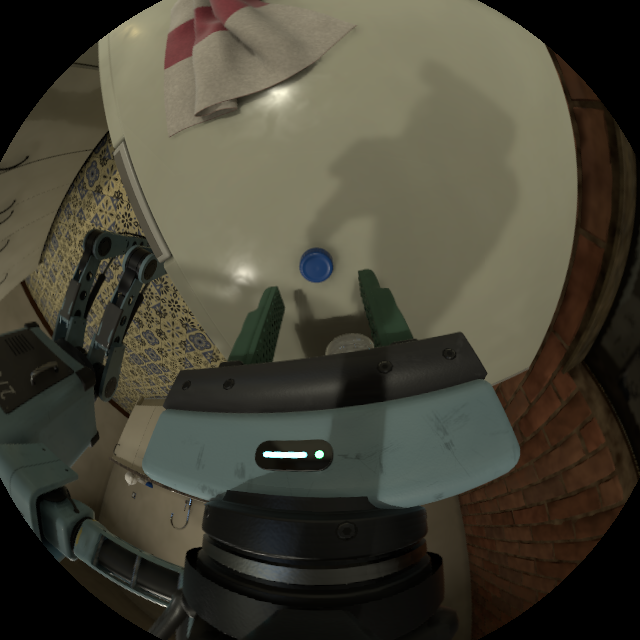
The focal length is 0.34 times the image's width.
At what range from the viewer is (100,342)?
378 mm

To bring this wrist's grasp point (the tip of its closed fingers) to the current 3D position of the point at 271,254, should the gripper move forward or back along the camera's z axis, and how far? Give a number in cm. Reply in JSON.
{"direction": "forward", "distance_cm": 4.1}

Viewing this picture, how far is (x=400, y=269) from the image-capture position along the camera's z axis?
0.659ft

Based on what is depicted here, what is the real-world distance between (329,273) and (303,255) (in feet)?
0.094

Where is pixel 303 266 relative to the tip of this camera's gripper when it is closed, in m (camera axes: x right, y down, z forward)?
(-0.014, -0.026, 0.036)

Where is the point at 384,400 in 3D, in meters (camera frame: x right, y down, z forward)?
(0.017, 0.021, 0.051)

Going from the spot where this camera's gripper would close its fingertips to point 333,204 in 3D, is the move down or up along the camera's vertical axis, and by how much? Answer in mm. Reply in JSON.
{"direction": "up", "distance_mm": 77}

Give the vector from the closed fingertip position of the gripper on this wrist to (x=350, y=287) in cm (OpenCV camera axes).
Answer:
(3.1, -1.1, 6.3)

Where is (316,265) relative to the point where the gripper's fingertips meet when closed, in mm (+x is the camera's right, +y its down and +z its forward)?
(-3, -27, 35)

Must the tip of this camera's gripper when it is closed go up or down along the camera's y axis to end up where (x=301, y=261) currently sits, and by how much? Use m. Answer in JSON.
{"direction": "up", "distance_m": 0.030}

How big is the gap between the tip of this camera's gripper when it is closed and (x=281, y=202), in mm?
86

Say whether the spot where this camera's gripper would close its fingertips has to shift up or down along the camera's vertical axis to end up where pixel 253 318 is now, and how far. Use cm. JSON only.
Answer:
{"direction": "down", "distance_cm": 2.1}

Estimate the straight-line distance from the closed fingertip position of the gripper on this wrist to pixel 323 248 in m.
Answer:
0.059

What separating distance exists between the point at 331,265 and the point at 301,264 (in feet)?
0.087

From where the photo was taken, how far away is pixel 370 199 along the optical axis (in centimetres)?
16.1

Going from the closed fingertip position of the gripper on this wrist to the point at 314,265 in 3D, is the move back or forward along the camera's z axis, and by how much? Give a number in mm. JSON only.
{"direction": "forward", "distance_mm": 35}

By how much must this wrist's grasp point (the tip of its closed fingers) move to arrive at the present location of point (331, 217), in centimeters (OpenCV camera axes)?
(1.0, -6.7, 2.1)

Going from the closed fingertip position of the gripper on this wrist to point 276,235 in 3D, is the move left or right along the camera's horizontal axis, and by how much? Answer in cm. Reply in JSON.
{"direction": "left", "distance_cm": 3.9}

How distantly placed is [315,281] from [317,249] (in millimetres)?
30

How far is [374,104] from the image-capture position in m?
0.107
